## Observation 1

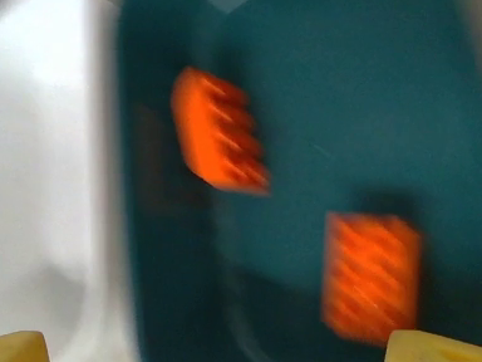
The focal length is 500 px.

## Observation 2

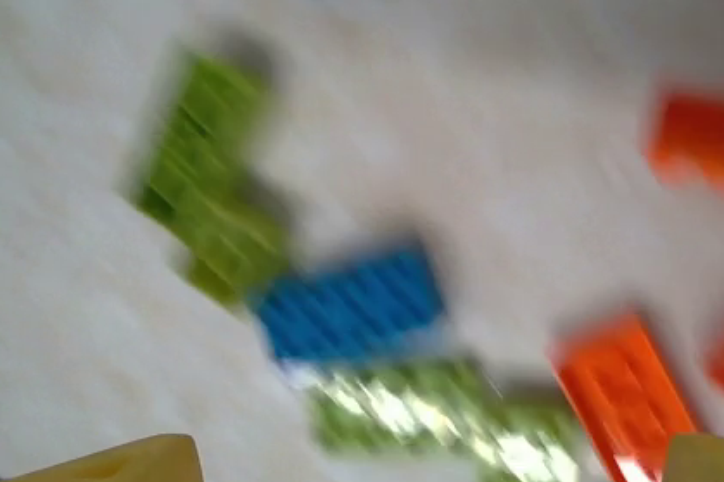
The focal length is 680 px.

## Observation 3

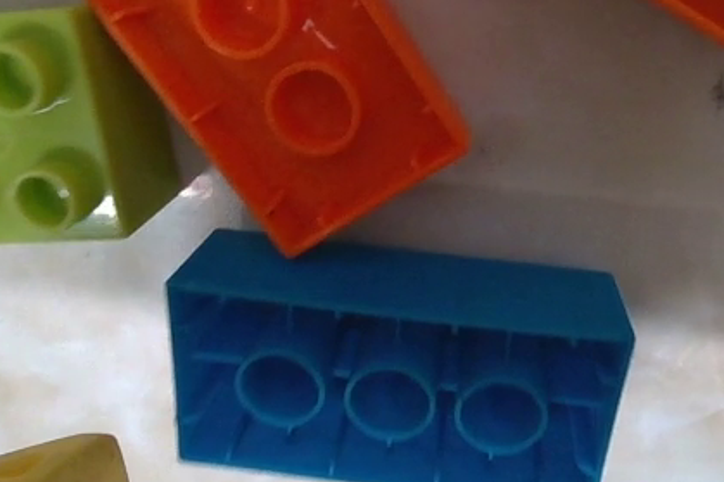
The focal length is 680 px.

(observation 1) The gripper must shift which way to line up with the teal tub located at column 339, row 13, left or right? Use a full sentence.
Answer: Horizontally, the teal tub located at column 339, row 13 is offset from the gripper to the right.
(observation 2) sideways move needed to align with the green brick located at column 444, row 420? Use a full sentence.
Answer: The side-to-side move that centers the gripper on the green brick located at column 444, row 420 is 0.6 centimeters right.
